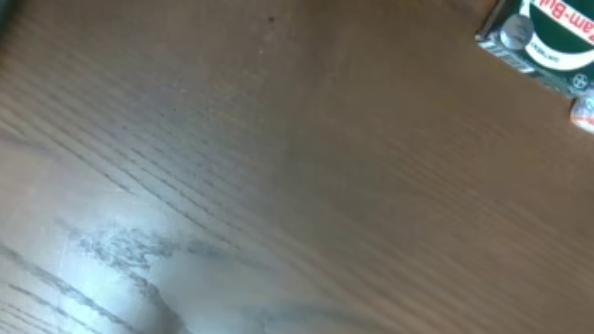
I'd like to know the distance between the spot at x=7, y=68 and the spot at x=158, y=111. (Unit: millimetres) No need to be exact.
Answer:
87
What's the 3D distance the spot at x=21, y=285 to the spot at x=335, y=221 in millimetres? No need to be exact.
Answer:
196
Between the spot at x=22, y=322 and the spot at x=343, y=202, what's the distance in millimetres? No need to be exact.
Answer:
212
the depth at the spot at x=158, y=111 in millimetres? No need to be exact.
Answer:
316
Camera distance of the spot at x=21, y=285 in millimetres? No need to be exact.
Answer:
324
